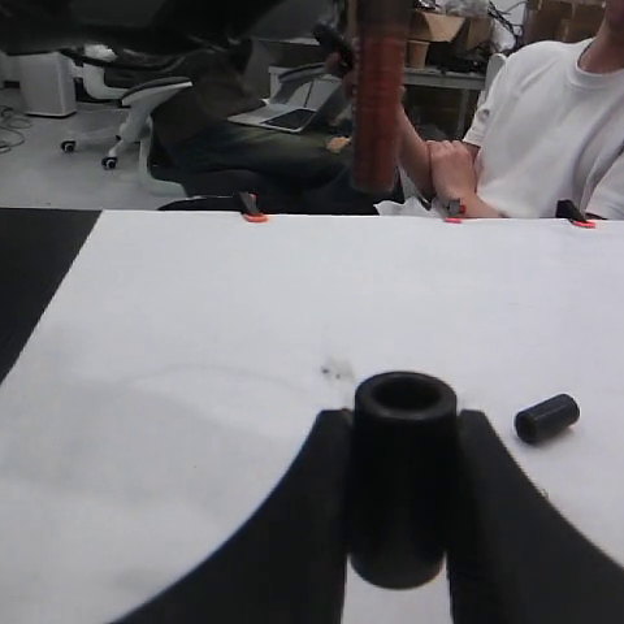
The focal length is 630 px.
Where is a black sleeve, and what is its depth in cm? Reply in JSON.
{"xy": [403, 472], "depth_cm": 10.4}
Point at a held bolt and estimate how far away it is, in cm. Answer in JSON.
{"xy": [378, 91], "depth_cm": 10.4}
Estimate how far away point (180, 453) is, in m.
0.300
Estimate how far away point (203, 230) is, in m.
0.543
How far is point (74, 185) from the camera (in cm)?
216.4
